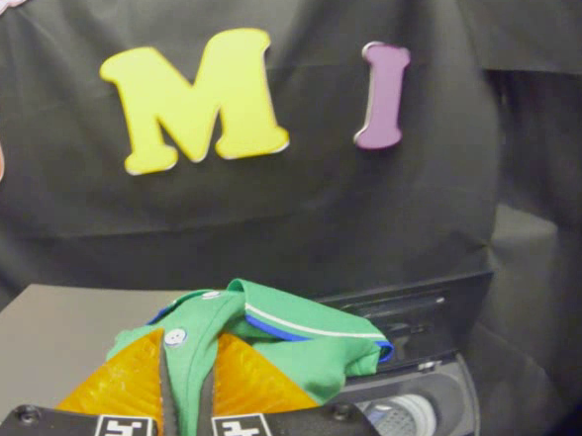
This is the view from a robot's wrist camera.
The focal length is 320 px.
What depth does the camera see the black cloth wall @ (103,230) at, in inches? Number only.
27.1
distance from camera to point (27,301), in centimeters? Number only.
39.1
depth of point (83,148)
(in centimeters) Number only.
57.6
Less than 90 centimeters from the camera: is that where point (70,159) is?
Yes.
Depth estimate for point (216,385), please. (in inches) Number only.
3.6
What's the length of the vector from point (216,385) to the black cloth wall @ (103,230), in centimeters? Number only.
74.0
